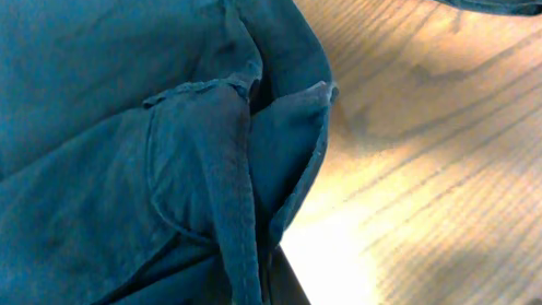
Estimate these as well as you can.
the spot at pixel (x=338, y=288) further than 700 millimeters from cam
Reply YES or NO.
NO.

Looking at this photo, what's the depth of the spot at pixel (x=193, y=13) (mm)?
Around 299 millimeters.

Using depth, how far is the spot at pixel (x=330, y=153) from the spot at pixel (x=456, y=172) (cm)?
Around 9.8 centimeters.

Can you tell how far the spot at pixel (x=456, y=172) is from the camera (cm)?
Around 28.5 centimeters.

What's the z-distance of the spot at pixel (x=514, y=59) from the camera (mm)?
Around 298 millimeters.

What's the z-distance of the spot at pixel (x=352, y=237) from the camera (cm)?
Around 27.9 centimeters.

